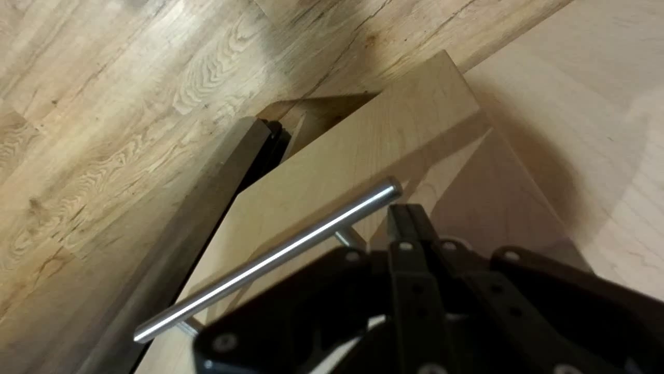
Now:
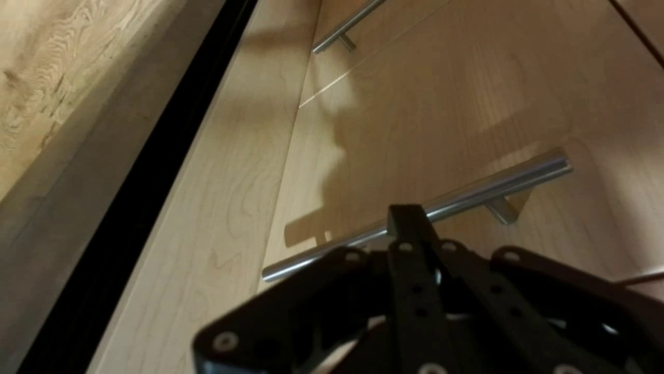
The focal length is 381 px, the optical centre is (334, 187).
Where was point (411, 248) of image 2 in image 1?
on the gripper
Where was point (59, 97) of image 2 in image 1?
[73, 225]
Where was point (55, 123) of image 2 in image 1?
[61, 248]
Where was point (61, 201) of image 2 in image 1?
[104, 348]
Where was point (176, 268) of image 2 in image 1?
out of view
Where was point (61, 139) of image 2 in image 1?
[108, 287]
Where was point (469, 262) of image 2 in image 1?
on the gripper
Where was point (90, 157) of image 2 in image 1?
[132, 305]
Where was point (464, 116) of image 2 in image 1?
hidden
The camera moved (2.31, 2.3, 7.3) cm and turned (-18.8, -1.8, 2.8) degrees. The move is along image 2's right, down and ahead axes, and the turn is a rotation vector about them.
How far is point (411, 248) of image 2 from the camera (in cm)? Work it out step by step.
Match in image 1: it moves with the camera, so can't triangulate
Depth by eye ≈ 12.7 cm
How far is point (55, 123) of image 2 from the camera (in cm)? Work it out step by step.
Match in image 1: (61, 248)
Lens distortion: small
With the camera's turn undone = (61, 248) rotated by (18.8, 1.8, -2.8) degrees = (80, 135)
Parallax in x = 80 - 55 = 25 px
Pixels from centre = 80 - 334 = -254 px
Depth = (focal length * move right - pixels from centre * move ahead) / parallax = (381 * 2.31 - (-254) * 7.3) / 25 = (880.11 - (-1854.2)) / 25 = 2734.31 / 25 = 109.4 cm
